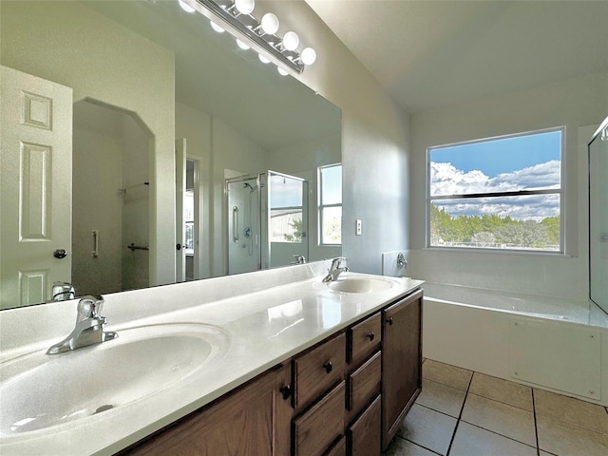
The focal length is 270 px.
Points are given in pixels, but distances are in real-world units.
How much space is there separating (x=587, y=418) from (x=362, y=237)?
1737mm

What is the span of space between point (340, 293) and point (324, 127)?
113cm

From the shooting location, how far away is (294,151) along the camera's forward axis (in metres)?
1.67

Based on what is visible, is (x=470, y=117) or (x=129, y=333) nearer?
(x=129, y=333)

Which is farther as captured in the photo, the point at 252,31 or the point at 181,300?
the point at 252,31

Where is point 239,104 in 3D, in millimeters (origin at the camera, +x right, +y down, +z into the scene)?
(-330, -637, 1380)

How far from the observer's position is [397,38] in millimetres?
1991

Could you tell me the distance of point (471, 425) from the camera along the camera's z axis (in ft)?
5.17

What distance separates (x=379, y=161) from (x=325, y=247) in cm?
115

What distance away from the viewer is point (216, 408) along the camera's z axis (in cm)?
56

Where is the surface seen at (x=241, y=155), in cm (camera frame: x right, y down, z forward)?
(-32, -37, 138)

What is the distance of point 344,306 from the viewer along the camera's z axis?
3.74 feet

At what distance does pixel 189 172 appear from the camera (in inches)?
44.3

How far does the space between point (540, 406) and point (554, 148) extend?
223 cm

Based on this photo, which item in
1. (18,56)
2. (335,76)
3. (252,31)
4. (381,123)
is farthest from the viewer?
(381,123)

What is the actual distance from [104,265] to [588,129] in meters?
3.59

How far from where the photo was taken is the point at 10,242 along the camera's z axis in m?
0.71

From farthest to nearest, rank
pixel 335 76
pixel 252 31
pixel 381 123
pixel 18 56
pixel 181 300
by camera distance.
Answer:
pixel 381 123, pixel 335 76, pixel 252 31, pixel 181 300, pixel 18 56

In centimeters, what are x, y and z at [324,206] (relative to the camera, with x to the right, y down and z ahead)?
(14, -15, 187)

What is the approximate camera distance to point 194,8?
1.11 m

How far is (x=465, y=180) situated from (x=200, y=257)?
2.98 meters

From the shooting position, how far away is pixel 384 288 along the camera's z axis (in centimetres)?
163

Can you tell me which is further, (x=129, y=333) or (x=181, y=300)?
(x=181, y=300)
